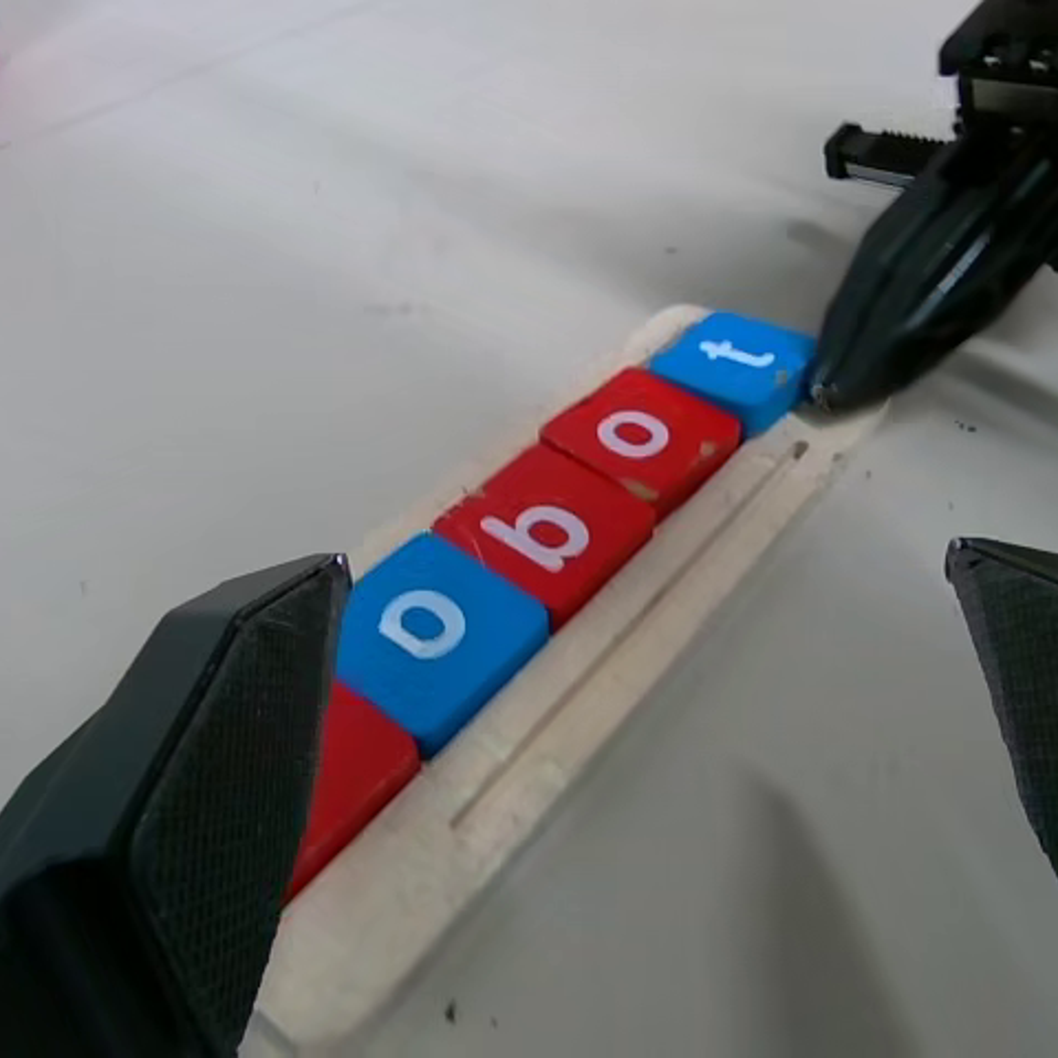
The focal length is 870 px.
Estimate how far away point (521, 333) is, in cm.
21.7
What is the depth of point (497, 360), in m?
0.209
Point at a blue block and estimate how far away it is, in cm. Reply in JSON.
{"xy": [435, 629], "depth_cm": 14.1}
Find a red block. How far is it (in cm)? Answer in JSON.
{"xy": [642, 430], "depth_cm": 17.7}
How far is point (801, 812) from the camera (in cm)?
12.8
